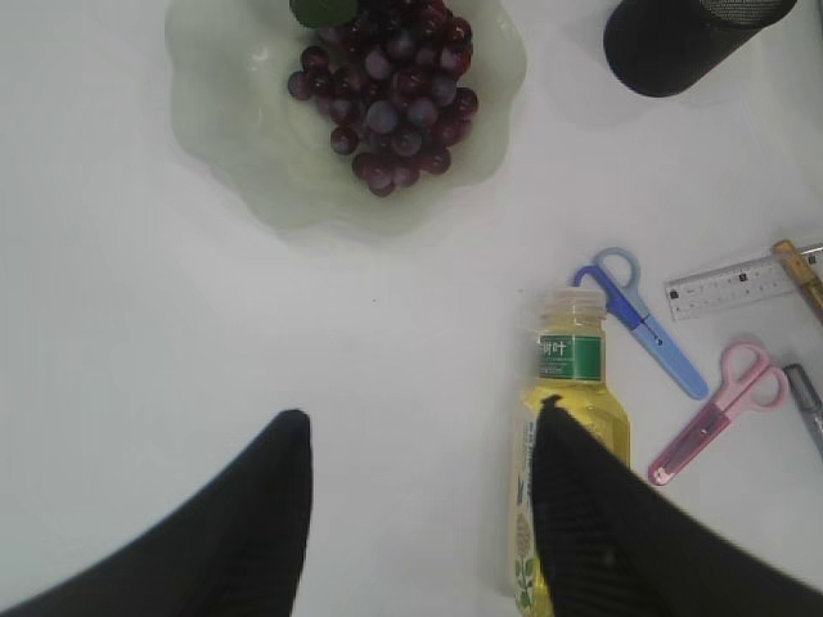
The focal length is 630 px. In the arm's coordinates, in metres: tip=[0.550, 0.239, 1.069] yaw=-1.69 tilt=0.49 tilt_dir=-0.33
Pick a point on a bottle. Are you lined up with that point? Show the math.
Bottle: at (571, 387)
Going straight down, the gripper lands at: (366, 386)
Offset right in the image ≈ 0.125 m
Offset up in the image ≈ 0.003 m
Image right, in the arm's axes = (cos(yaw), sin(yaw)) = (cos(-1.69), sin(-1.69)) = (-0.119, -0.993)
Image up, in the arm's axes = (-sin(yaw), cos(yaw)) = (0.993, -0.119)
Move = offset right · image right + offset up · image up = 0.125 · (-0.119, -0.993) + 0.003 · (0.993, -0.119) = (-0.012, -0.124) m
New position = tip + move = (0.550, 0.239) + (-0.012, -0.124) = (0.538, 0.115) m
Length of the move = √((-0.012)² + (-0.124)²) = 0.125 m
Lined up (within 0.02 m)? 0.125 ≥ 0.02, so no
